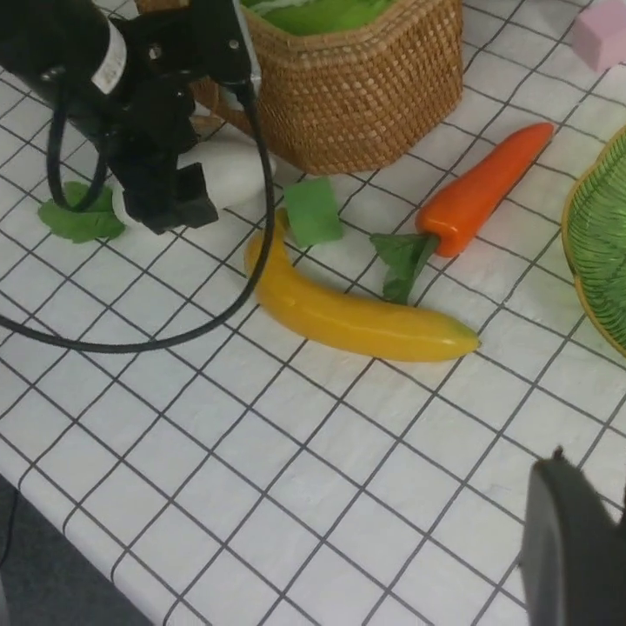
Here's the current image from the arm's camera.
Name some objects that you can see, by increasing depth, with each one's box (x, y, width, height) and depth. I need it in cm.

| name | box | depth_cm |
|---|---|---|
| yellow banana | [245, 210, 234, 152] | 52.2 |
| orange carrot | [416, 123, 138, 134] | 53.7 |
| woven basket | [193, 0, 270, 175] | 54.7 |
| green cube | [284, 177, 59, 71] | 56.5 |

